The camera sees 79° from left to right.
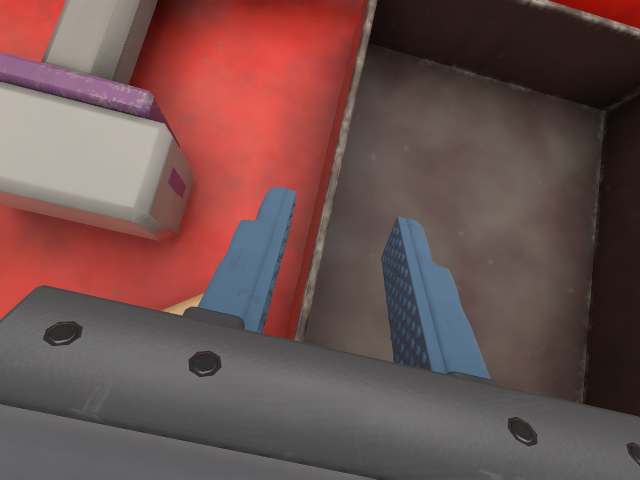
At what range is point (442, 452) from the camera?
0.181ft

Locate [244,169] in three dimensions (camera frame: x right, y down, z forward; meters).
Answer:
(-0.054, -0.050, 0.279)

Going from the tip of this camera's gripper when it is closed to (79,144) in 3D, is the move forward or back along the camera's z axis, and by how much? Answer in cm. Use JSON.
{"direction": "forward", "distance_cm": 4.2}

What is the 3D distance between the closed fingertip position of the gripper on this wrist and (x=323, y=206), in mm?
49

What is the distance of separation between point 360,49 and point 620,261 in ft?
0.752

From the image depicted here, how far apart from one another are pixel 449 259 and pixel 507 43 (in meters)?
0.157

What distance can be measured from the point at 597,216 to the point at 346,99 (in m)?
0.226

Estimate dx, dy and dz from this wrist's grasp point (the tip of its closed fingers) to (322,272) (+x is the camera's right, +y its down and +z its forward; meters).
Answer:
(-0.006, 0.028, 0.116)

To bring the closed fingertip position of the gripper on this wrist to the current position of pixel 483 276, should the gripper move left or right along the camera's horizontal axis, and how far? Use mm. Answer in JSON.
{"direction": "right", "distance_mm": 110}

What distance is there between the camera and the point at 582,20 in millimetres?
244

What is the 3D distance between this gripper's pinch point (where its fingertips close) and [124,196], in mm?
113

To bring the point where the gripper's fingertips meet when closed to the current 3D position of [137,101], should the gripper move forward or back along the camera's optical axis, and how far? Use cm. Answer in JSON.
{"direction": "forward", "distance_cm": 5.1}

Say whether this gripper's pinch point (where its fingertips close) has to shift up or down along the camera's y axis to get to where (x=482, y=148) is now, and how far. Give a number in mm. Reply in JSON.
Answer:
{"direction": "up", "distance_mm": 65}

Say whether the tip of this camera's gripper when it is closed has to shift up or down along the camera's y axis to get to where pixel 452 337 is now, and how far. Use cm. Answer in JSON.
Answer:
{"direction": "down", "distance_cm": 3.0}

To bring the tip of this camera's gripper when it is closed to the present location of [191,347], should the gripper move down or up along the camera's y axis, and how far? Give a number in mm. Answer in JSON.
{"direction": "down", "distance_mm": 22}

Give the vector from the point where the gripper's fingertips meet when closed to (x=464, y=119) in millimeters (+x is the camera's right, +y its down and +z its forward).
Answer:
(104, -88, 151)

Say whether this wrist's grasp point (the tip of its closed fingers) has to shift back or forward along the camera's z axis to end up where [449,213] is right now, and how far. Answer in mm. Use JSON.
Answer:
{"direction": "forward", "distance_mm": 136}

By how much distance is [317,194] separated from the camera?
0.901 ft

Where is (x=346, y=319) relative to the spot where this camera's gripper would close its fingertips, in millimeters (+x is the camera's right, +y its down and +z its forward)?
(10, 60, 113)

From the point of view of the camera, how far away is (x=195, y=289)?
261 mm
